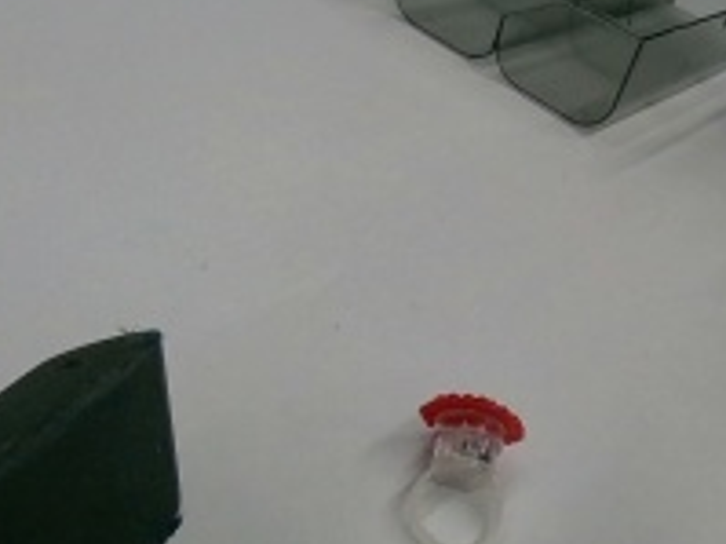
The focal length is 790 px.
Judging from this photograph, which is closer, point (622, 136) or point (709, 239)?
point (709, 239)

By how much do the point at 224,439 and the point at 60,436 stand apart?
0.379 feet

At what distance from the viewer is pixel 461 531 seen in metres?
0.176

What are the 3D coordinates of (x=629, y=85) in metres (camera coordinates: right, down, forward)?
(0.110, -0.077, 0.317)

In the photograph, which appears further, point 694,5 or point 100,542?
point 694,5

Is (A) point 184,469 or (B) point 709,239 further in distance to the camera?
(B) point 709,239

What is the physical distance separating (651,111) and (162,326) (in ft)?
0.824

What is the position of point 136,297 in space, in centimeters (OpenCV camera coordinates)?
(-5.7, 0.7, 21.3)

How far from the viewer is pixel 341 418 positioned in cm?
19.5

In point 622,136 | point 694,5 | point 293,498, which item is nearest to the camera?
point 293,498

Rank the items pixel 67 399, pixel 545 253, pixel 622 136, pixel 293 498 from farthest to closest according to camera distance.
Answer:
pixel 622 136, pixel 545 253, pixel 293 498, pixel 67 399

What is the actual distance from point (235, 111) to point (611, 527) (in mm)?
187

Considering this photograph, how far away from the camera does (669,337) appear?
0.782 feet

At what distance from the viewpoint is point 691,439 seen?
0.680 ft

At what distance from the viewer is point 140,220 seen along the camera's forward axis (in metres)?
0.236

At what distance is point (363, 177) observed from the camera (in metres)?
0.272

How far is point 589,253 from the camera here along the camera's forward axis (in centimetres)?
26.4

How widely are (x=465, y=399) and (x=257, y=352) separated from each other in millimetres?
58

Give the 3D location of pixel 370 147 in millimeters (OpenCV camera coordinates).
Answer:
(4, -44, 287)

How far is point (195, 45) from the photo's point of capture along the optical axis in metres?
0.315

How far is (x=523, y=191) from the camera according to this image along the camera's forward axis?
284mm

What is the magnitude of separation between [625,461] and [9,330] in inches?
6.06

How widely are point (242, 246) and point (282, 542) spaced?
0.310 ft
